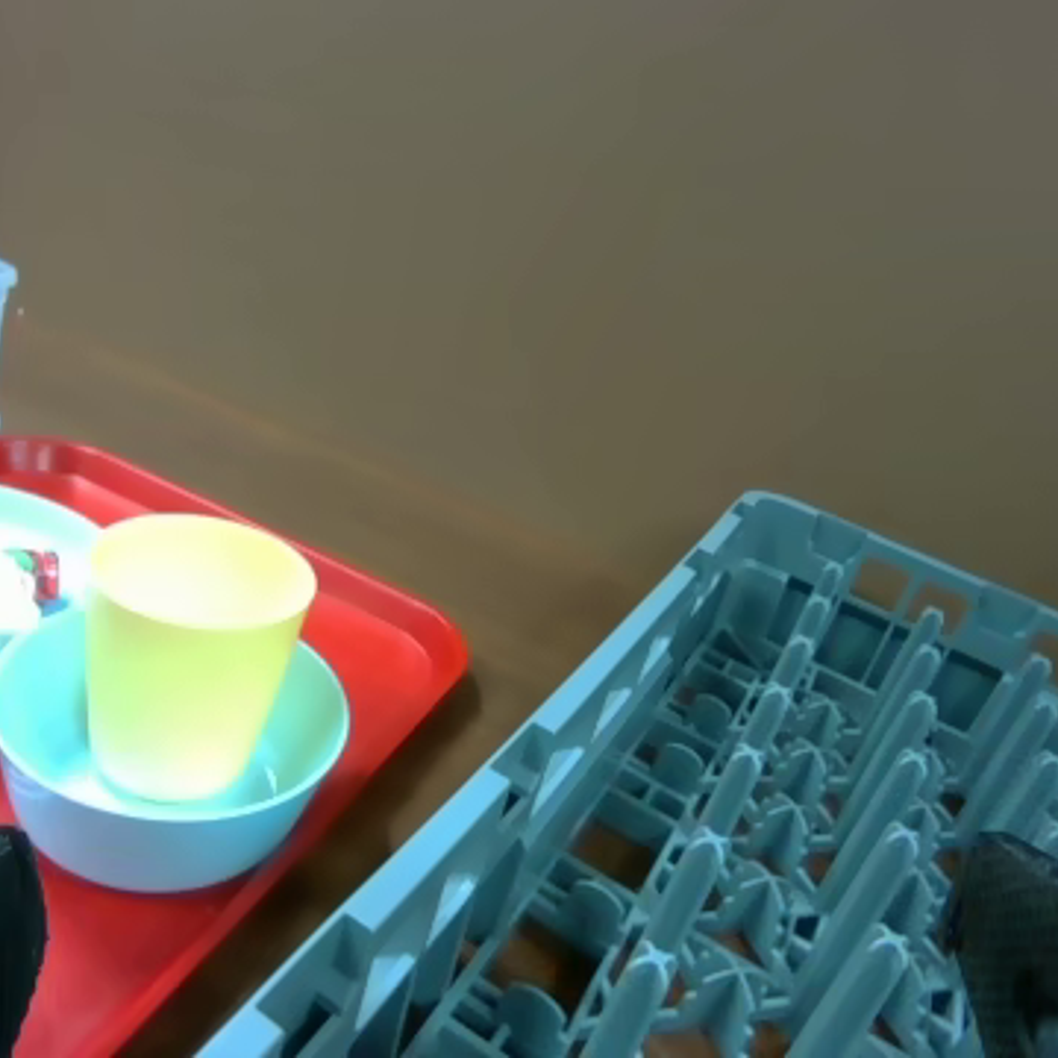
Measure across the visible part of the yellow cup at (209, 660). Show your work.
Physical size ≈ 6.4 cm
Opposite edges: (86, 650), (285, 667)
Size in the image = √((285 - 86)² + (667 - 650)²) = 200 px
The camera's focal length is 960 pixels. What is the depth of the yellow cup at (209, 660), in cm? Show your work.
Distance from the camera = focal length × physical size / size in the image = 960 × 6.4 / 200 = 30.7 cm
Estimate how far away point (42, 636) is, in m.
0.333
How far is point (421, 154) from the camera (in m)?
0.612
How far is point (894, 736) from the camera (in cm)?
47.4
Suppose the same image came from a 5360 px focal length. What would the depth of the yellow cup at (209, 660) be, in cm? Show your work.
Distance from the camera = focal length × physical size / size in the image = 5360 × 6.4 / 200 = 171.5 cm
